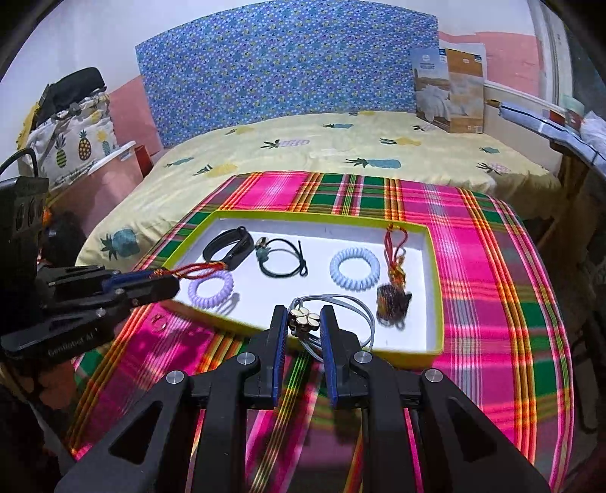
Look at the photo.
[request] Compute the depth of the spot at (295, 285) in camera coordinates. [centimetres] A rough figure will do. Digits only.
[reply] 23
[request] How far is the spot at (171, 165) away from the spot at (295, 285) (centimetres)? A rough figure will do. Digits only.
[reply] 101
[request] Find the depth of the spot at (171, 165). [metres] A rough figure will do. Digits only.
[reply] 0.91
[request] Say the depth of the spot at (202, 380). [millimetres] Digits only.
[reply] 70
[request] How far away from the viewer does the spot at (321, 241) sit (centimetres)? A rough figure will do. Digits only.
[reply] 28
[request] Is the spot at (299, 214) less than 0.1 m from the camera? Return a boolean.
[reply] false
